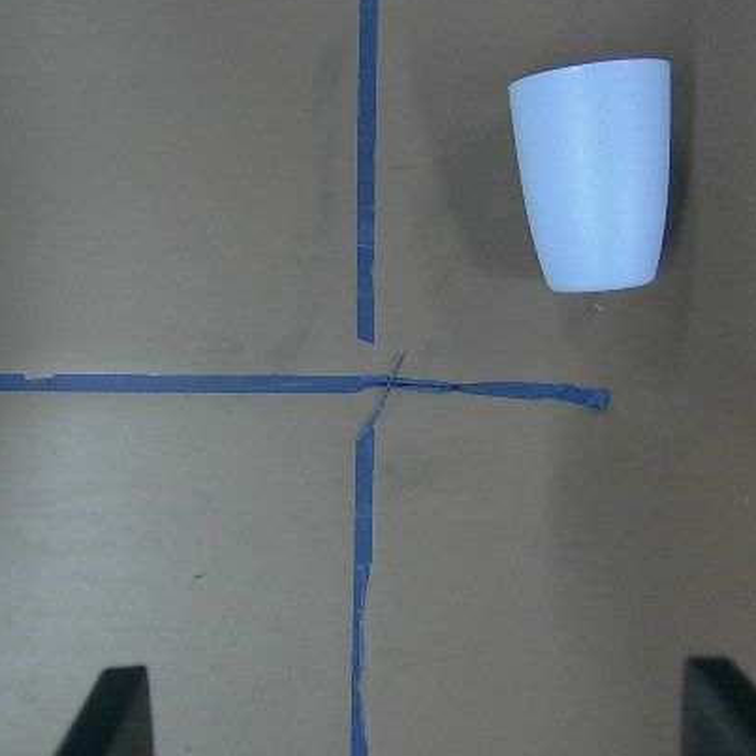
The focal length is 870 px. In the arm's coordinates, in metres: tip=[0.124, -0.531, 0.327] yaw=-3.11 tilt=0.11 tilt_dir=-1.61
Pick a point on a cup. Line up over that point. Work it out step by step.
Cup: at (591, 121)
Spot straight below the gripper: (369, 476)
Gap right in the picture ≈ 0.108 m
Gap up in the picture ≈ 0.174 m
Picture right, in the arm's axes = (cos(yaw), sin(yaw)) = (cos(-3.11), sin(-3.11)) = (-1.000, -0.032)
Picture up, in the arm's axes = (-sin(yaw), cos(yaw)) = (0.032, -1.000)
Move = gap right * picture right + gap up * picture up = 0.108 * (-1.000, -0.032) + 0.174 * (0.032, -1.000) = (-0.102, -0.177) m
Goal = tip + move = (0.124, -0.531) + (-0.102, -0.177) = (0.022, -0.708) m
Distance to move = sqrt((-0.102)^2 + (-0.177)^2) = 0.204 m
Lined up before moving (within 0.02 m)? 0.204 >= 0.02, so no
